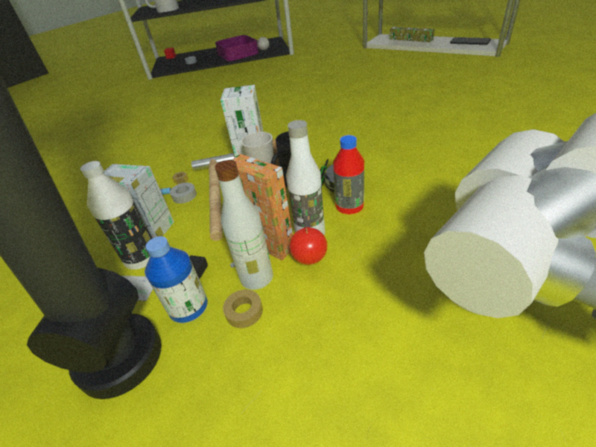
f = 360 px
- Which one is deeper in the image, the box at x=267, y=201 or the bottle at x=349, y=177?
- The bottle
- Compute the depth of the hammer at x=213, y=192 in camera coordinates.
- About 814 mm
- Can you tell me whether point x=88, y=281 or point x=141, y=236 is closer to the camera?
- Point x=88, y=281
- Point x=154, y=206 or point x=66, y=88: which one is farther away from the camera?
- Point x=66, y=88
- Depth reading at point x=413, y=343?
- About 511 mm
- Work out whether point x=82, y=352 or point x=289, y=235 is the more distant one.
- Point x=289, y=235
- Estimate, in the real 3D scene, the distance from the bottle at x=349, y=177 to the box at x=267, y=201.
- About 188 mm
